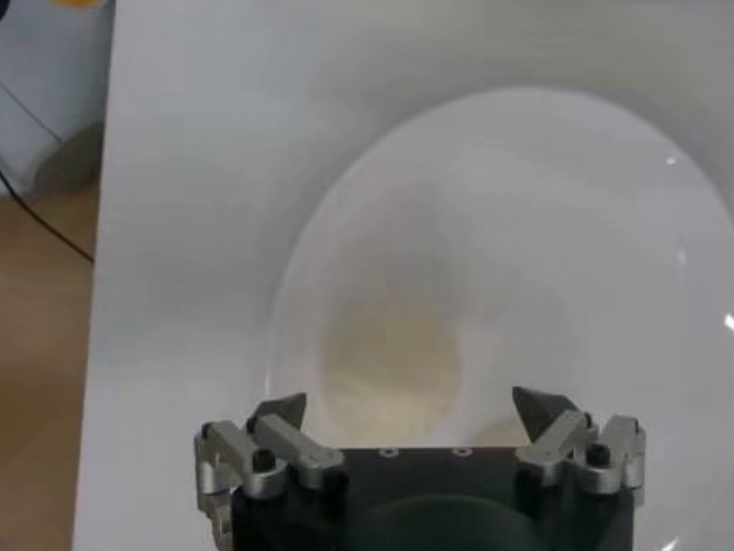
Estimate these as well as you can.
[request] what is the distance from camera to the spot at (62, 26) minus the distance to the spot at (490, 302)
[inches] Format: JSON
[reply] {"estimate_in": 16.5}
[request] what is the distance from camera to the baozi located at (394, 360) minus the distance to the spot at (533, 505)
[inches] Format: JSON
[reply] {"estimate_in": 6.2}
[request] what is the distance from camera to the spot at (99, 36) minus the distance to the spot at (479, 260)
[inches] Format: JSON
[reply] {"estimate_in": 17.1}
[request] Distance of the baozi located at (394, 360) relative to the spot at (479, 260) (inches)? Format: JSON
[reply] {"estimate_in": 3.1}
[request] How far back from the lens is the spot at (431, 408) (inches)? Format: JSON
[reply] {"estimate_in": 11.9}
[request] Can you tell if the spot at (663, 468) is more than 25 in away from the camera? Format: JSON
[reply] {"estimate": false}
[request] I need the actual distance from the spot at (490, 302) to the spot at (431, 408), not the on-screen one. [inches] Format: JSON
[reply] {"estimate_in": 2.9}
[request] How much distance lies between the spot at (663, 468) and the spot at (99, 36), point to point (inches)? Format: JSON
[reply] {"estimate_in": 33.4}
